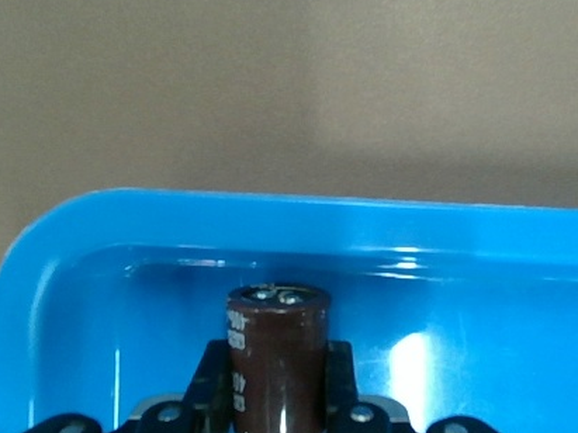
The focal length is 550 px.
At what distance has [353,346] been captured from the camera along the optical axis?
0.170 m

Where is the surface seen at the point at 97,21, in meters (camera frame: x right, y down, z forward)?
(-0.058, -0.059, 0.163)

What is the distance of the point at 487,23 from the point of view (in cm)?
16.0

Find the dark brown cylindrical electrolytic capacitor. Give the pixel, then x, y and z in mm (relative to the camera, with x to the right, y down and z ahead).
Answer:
(273,395), at (-4, 46, 143)

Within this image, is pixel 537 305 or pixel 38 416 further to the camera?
pixel 537 305

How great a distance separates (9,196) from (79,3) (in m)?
0.062

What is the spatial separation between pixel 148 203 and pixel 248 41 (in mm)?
61

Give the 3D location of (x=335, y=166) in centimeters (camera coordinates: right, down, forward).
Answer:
(1.4, -1.5, 16.6)

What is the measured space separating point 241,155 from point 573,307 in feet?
0.371

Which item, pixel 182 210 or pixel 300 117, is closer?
pixel 182 210

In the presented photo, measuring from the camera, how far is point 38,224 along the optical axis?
137 millimetres

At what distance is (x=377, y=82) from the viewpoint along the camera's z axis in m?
0.163

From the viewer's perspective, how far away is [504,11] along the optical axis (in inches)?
6.28

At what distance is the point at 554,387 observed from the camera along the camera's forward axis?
169 millimetres

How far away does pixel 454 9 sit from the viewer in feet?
0.524

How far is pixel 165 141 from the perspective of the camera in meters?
0.166

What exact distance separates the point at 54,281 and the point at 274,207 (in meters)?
0.059
